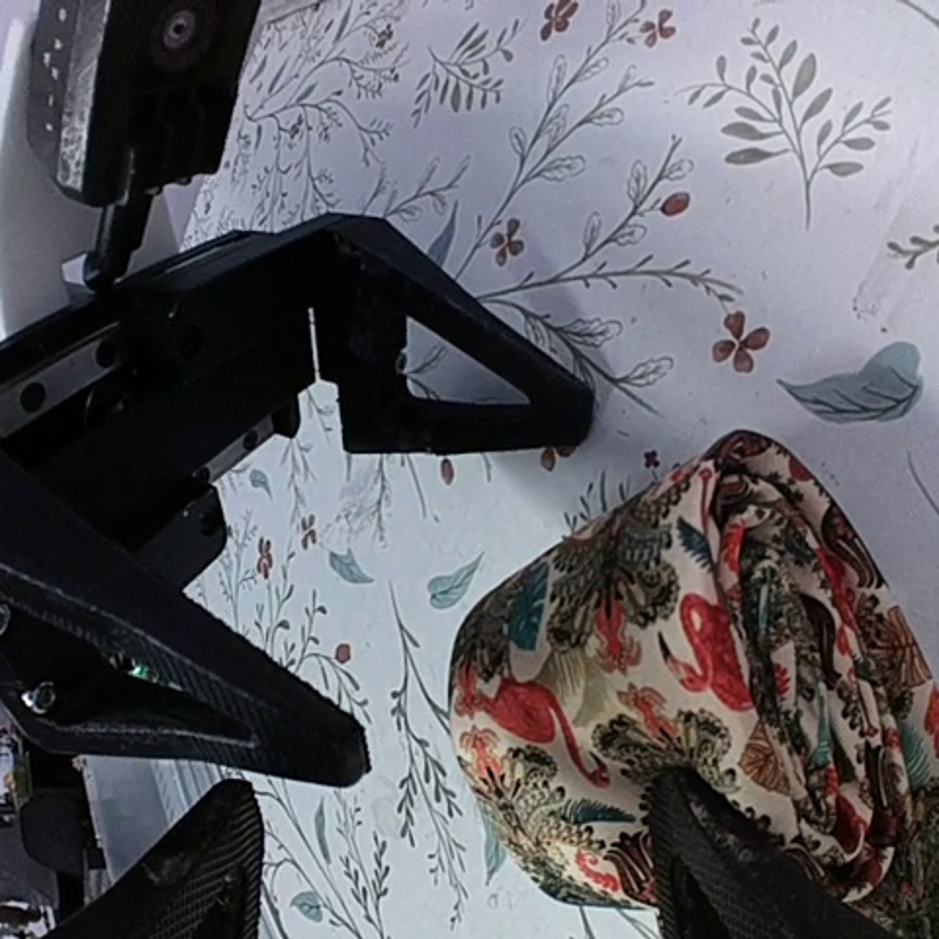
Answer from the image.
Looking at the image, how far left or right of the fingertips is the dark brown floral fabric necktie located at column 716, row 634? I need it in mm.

31 millimeters to the right

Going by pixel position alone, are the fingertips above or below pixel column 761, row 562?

below

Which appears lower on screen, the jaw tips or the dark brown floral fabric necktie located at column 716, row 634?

the jaw tips

